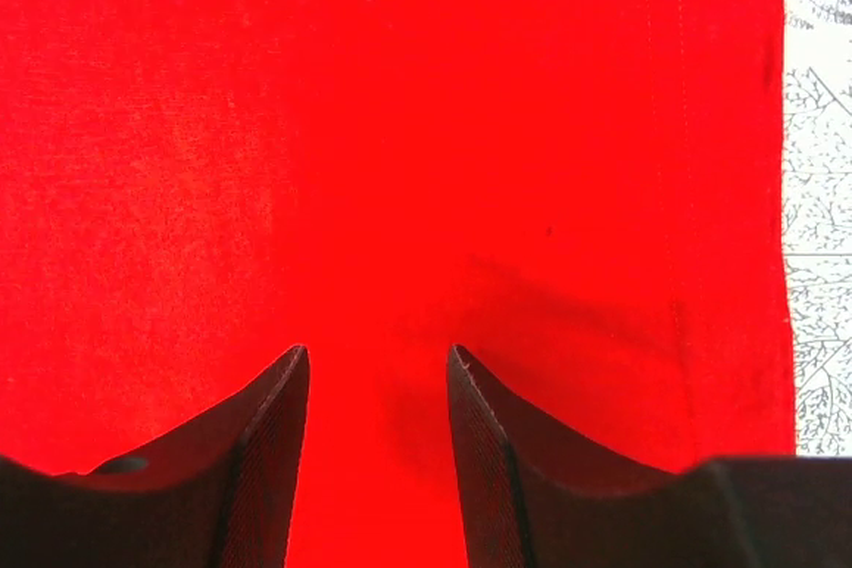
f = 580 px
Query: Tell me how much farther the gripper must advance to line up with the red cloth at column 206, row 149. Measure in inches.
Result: About 2.6 inches
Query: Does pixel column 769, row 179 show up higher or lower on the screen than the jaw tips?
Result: Higher
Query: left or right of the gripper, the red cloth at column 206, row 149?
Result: Left
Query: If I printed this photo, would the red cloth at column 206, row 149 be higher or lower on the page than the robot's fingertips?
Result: Higher
